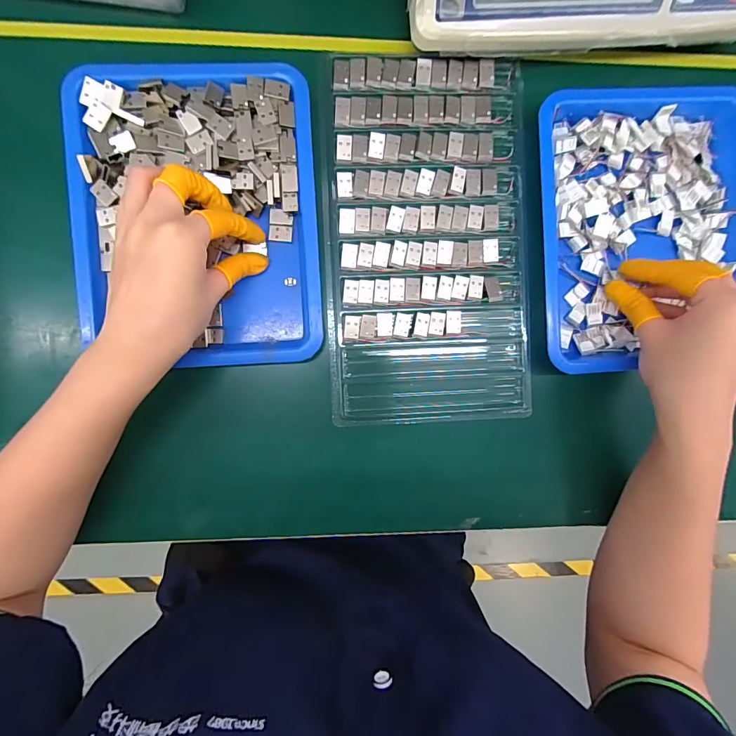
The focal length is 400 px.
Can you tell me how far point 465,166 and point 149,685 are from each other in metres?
0.393

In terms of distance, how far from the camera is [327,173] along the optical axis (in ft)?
1.032

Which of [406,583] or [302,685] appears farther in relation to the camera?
[406,583]

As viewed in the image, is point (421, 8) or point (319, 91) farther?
point (319, 91)

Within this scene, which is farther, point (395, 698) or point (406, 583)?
point (406, 583)

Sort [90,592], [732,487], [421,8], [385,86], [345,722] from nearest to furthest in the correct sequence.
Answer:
[345,722] → [421,8] → [385,86] → [732,487] → [90,592]

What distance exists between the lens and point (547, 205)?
1.002ft

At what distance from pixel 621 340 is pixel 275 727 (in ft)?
1.126

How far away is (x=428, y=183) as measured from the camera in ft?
1.032

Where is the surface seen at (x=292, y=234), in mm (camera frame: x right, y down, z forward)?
(-59, -105, 310)

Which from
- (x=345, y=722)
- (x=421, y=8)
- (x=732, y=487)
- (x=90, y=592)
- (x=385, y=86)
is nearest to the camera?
(x=345, y=722)

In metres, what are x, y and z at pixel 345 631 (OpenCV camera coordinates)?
(-0.014, 0.162, 0.243)

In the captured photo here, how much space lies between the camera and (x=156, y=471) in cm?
31.8

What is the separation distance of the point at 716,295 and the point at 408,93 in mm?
262

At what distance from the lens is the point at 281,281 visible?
12.42 inches

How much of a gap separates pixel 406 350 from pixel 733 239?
0.920 ft

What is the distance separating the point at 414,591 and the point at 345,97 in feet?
1.259

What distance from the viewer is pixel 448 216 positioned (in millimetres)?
316

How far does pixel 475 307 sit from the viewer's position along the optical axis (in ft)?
1.059

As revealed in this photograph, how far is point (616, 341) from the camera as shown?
32.2 cm

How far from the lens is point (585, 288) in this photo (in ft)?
1.067

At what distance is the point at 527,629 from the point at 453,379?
1102 mm

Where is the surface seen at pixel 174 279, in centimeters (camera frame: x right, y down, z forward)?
(-11.4, -5.2, 23.3)
